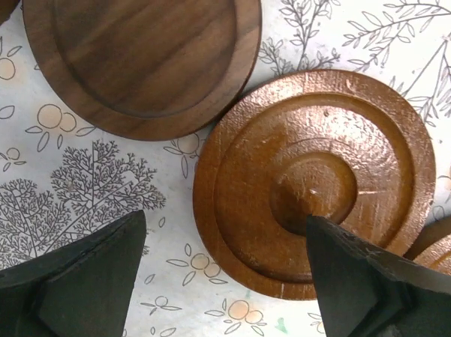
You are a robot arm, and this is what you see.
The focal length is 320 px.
Measured sideways from the fingers, the position of the dark coaster at 143,60 is 3.2 cm to the left.
Measured at the fingertips, my distance to the orange-brown coaster at 315,183 is 4.5 cm.
Only counting the approach direction, the dark coaster at 143,60 is forward of the fingertip plane by 3.7 cm.
